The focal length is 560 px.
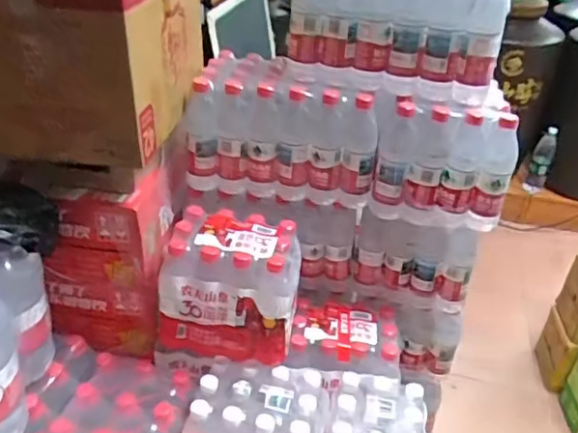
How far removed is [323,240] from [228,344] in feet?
0.982

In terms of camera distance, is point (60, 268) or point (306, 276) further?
point (306, 276)

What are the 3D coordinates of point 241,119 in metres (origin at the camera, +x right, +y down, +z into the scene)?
(-0.094, -0.192, 1.114)

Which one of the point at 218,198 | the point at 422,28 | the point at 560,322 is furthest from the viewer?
the point at 560,322

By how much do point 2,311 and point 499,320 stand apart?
167.1 centimetres

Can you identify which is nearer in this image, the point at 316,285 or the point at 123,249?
the point at 123,249

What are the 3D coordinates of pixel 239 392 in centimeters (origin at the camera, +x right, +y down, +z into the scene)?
(-9.1, 32.2, 103.0)

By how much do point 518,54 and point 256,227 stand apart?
1499 mm

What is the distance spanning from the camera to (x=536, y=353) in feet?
6.441

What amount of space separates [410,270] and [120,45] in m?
0.721

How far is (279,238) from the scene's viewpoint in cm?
104.1

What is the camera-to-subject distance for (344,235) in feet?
3.900

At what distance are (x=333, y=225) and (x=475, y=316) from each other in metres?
1.045

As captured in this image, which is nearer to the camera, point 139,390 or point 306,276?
point 139,390

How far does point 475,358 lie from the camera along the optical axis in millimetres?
1975

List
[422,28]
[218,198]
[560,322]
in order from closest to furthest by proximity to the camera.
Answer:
[422,28] → [218,198] → [560,322]

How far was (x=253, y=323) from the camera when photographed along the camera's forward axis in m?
1.022

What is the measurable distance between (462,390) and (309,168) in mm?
1223

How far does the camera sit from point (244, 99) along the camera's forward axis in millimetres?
1067

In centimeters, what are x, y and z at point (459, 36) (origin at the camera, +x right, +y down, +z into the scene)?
(28.4, -30.0, 94.1)

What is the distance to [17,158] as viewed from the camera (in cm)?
98.1

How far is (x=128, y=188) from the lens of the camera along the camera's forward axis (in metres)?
1.061

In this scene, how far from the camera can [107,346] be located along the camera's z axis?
3.977 ft
